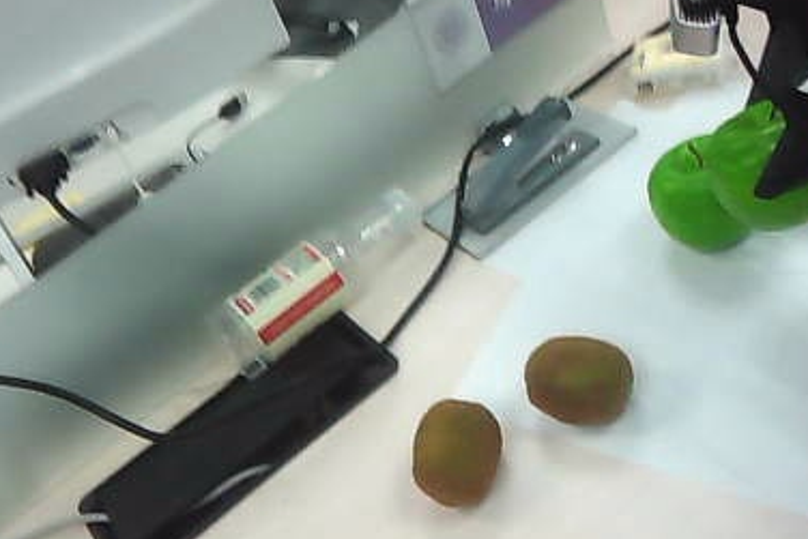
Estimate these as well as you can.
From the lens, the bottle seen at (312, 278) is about 784 millimetres away.
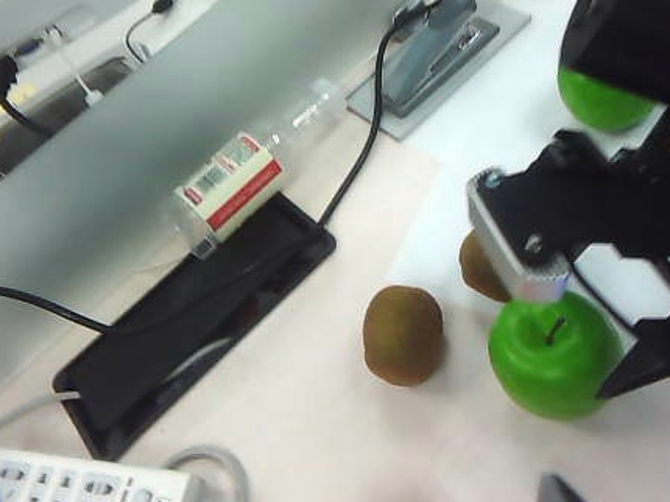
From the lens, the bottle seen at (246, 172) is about 625 millimetres away.
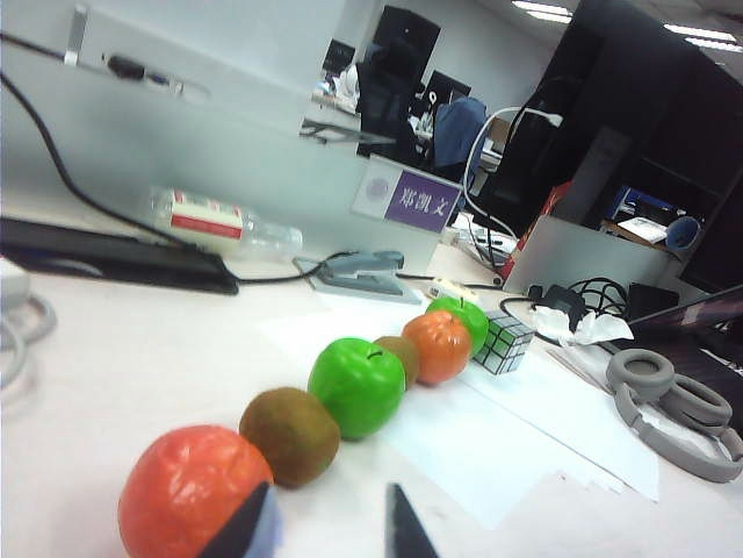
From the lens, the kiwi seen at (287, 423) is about 353 millimetres away.
